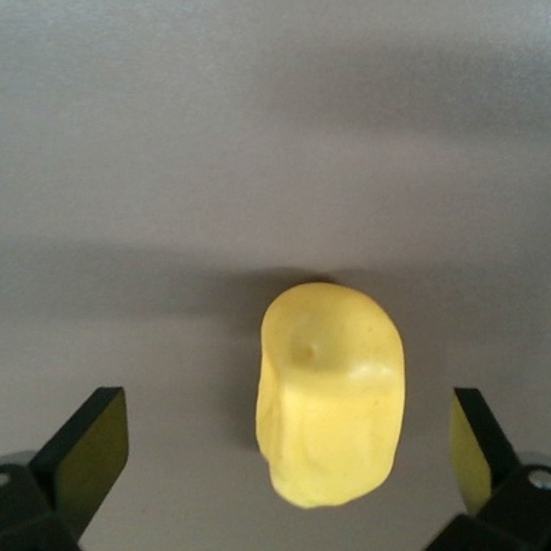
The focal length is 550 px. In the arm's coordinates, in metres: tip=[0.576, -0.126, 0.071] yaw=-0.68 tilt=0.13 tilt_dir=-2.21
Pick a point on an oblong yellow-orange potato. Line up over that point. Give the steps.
Oblong yellow-orange potato: at (330, 402)
Spot straight below the gripper: (293, 374)
Gap right in the picture ~ 0.013 m
Gap up in the picture ~ -0.009 m
Picture right, in the arm's axes = (cos(yaw), sin(yaw)) = (cos(-0.68), sin(-0.68)) = (0.778, -0.629)
Picture up, in the arm's axes = (-sin(yaw), cos(yaw)) = (0.629, 0.778)
Move = gap right * picture right + gap up * picture up = 0.013 * (0.778, -0.629) + (-0.009) * (0.629, 0.778) = (0.004, -0.015) m
Target = tip + move = (0.576, -0.126) + (0.004, -0.015) = (0.580, -0.141) m
Length of the move = sqrt(0.004**2 + (-0.015)**2) = 0.016 m
Lined up before moving (within 0.02 m)? 0.016 < 0.02, so yes
